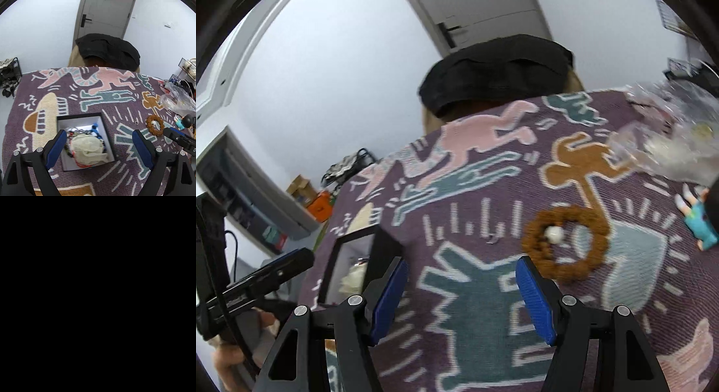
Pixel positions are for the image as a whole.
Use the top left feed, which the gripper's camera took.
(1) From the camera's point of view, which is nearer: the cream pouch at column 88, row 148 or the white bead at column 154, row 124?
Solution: The cream pouch.
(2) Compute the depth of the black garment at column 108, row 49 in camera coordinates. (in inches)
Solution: Approx. 22.3 in.
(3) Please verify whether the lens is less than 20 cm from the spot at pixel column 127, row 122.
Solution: No.
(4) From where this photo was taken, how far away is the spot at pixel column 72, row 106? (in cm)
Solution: Approx. 28.0 cm.
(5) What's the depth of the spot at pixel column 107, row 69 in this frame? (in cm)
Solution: Approx. 41.6 cm.
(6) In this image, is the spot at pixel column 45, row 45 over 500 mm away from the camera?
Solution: Yes.
